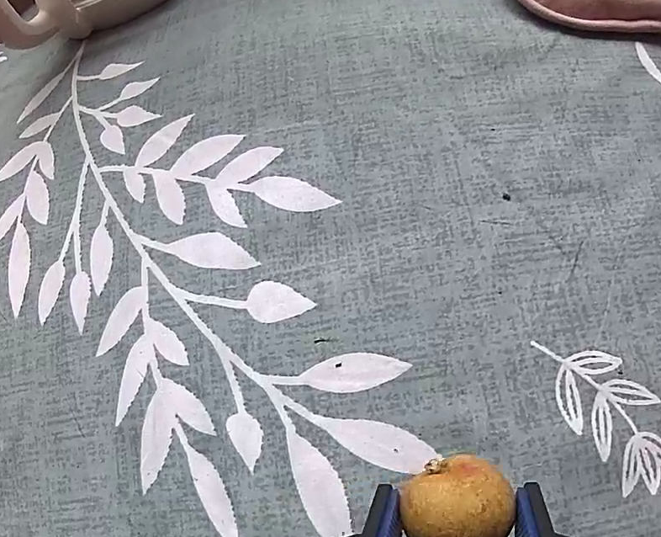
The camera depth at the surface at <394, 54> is 10.0 inches.
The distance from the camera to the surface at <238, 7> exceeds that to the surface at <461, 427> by 4.8 inches.
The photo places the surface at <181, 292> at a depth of 8.8 inches.
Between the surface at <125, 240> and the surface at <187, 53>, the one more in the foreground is the surface at <125, 240>.
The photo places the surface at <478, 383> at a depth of 7.2 inches.
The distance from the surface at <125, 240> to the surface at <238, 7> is 6.5 inches.
